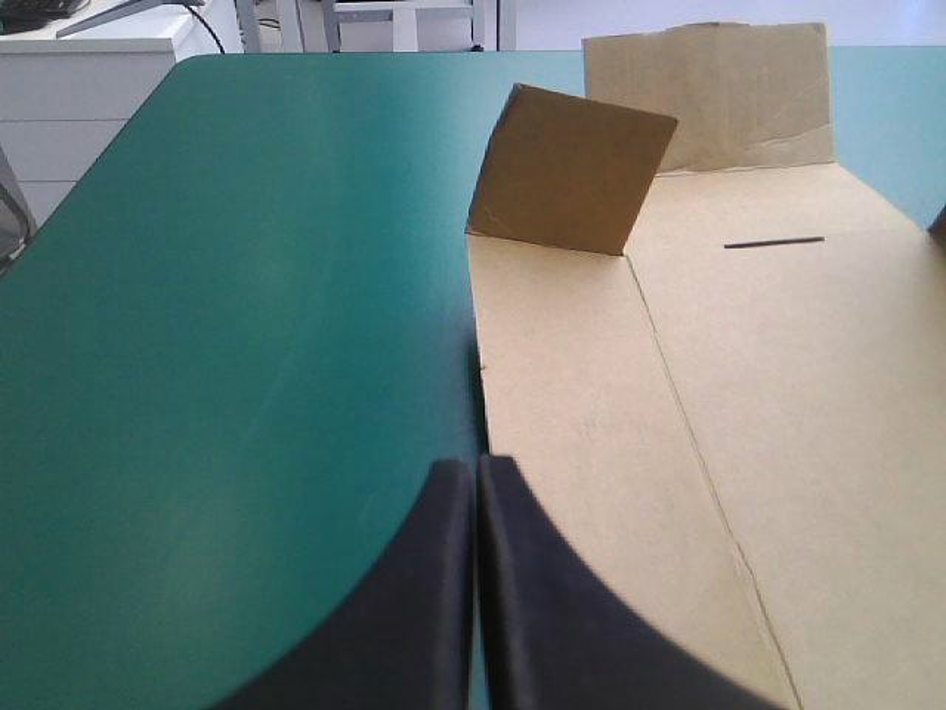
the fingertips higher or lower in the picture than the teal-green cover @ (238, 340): Lower.
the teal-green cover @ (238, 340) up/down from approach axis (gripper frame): Down: 81 mm.
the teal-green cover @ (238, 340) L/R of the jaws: Left.
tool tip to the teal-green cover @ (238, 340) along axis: 269 mm.
